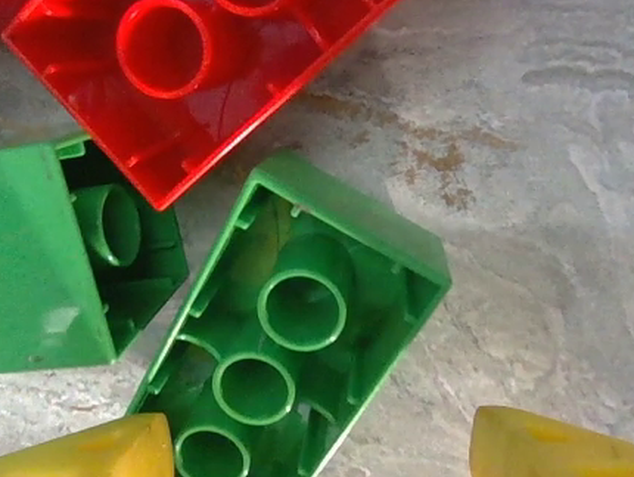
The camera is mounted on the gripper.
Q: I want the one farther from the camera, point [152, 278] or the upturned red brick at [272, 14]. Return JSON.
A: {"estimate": "point [152, 278]"}
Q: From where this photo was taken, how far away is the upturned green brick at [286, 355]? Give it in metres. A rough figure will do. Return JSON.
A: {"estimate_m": 0.09}
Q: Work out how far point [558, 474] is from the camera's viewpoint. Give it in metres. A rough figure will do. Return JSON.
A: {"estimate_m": 0.07}
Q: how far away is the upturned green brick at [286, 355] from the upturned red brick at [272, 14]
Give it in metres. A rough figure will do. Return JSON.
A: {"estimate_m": 0.05}
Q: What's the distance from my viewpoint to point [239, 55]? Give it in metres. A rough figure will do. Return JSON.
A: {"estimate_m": 0.08}
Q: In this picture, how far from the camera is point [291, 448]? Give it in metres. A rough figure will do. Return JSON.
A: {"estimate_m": 0.10}
